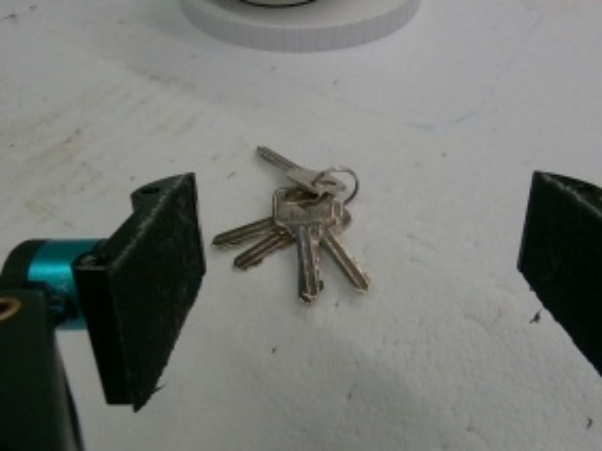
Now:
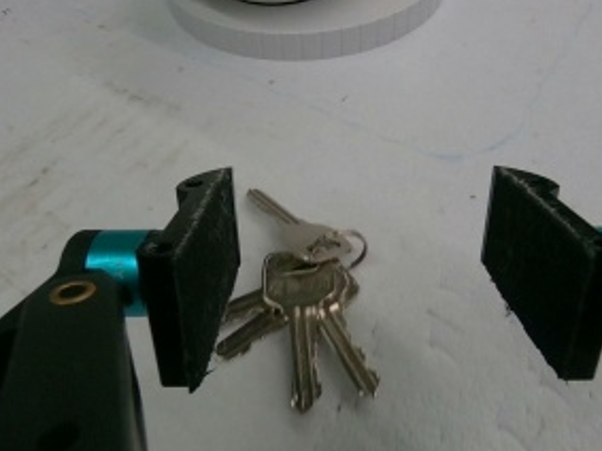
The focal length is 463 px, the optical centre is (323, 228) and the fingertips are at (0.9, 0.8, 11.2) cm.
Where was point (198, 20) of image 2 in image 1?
[209, 16]
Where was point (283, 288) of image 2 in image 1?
[291, 213]
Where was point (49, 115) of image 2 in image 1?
[79, 90]
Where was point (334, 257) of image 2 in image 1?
[331, 193]
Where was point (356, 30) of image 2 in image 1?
[346, 28]
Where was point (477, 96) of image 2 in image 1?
[447, 82]
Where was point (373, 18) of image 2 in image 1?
[361, 18]
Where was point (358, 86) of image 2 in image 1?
[347, 72]
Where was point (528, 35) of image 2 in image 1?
[490, 37]
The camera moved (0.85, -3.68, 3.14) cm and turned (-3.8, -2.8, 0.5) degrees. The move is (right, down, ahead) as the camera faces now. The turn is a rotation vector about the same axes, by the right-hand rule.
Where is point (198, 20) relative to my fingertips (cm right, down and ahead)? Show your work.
Same point in image 1: (209, 16)
Lens distortion: small
With the camera's turn undone = (209, 16) rotated by (3.8, 2.8, -0.5) degrees = (227, -19)
Shift in y = -19 - 20 = -39 px
Pixels from centre = -19 - 228 = -247 px
Depth = (focal length * move down - pixels from centre * move ahead) / shift = (463 * (-3.68) - (-247) * 3.14) / (-39) = (-1703.84 - (-775.58)) / (-39) = -928.26 / (-39) = 23.8 cm
Right of the camera = (x - centre x) * depth / focal length = (198 - 323) * 23.8 / 463 = -6.4 cm
Down from the camera = (y - centre y) * depth / focal length = (20 - 228) * 23.8 / 463 = -10.7 cm
Offset = (right, down, depth) - fingertips = (-6.4, -10.7, 23.8) - (0.9, 0.8, 11.2) = (-7.3, -11.5, 12.6) cm
Between the fingers? no
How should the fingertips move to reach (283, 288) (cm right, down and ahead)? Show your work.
Same point in image 1: (291, 213)
Lens distortion: small
With the camera's turn undone = (291, 213) rotated by (3.8, 2.8, -0.5) degrees = (313, 182)
Shift in y = 182 - 288 = -106 px
Pixels from centre = 182 - 228 = -46 px
Depth = (focal length * move down - pixels from centre * move ahead) / shift = (463 * (-3.68) - (-46) * 3.14) / (-106) = (-1703.84 - (-144.44)) / (-106) = -1559.4 / (-106) = 14.7 cm
Right of the camera = (x - centre x) * depth / focal length = (283 - 323) * 14.7 / 463 = -1.3 cm
Down from the camera = (y - centre y) * depth / focal length = (288 - 228) * 14.7 / 463 = 1.9 cm
Offset = (right, down, depth) - fingertips = (-1.3, 1.9, 14.7) - (0.9, 0.8, 11.2) = (-2.2, 1.1, 3.5) cm
Between the fingers? no
